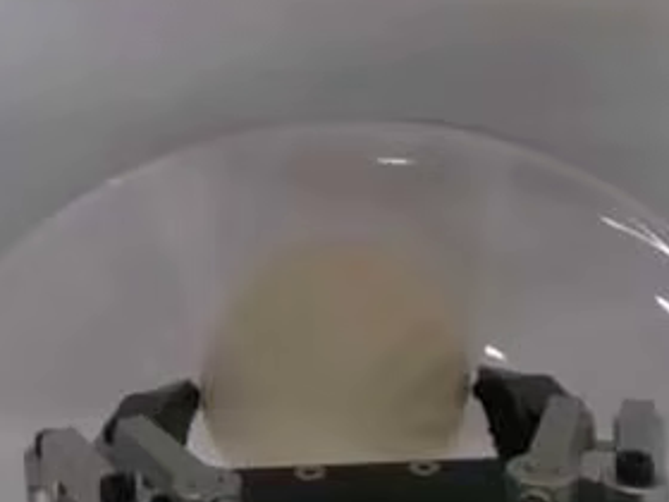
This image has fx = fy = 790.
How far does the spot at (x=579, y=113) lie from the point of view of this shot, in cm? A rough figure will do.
The depth is 27 centimetres.
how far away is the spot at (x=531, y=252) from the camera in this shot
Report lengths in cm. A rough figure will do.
That's 25 centimetres.
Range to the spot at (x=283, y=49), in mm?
Depth: 259 millimetres.
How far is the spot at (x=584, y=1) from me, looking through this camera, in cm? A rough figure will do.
About 27 centimetres from the camera.
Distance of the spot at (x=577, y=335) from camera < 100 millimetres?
nope
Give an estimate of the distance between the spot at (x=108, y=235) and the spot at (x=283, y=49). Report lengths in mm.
84 millimetres
